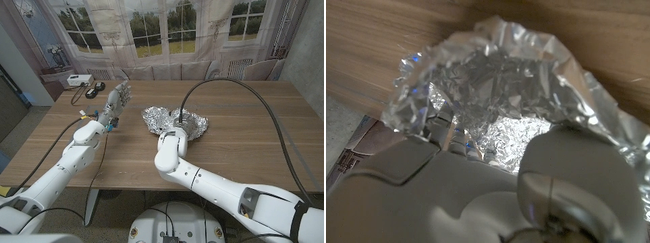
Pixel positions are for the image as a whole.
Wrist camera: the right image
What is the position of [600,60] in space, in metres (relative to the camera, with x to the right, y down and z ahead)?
(0.067, -0.033, 0.088)

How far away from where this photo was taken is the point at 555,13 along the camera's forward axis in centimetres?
7.9

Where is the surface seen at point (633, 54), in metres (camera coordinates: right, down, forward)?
(0.078, -0.033, 0.079)

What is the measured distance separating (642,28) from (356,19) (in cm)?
21.1

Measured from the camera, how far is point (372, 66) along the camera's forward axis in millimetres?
201

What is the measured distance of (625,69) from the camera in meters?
0.086

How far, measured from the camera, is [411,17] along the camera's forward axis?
0.385 ft

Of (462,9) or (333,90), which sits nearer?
(462,9)

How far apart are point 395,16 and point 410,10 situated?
19mm

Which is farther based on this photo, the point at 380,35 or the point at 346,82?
the point at 346,82

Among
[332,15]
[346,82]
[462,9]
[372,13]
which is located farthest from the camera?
[346,82]

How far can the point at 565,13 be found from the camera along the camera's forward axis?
77 mm

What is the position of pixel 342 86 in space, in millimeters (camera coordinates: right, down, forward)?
(-295, -65, 317)

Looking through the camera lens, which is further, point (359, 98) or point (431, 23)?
point (359, 98)

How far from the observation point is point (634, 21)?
6.9cm

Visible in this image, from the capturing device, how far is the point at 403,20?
0.122m

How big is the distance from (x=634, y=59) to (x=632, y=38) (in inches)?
0.50

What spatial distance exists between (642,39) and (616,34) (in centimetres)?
1.2

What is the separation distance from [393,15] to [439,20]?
0.142 feet

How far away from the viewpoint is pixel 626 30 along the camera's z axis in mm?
72

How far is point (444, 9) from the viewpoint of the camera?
0.333ft

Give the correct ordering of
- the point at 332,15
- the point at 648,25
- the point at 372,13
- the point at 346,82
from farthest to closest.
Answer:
1. the point at 346,82
2. the point at 332,15
3. the point at 372,13
4. the point at 648,25

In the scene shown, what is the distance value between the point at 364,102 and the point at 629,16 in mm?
435
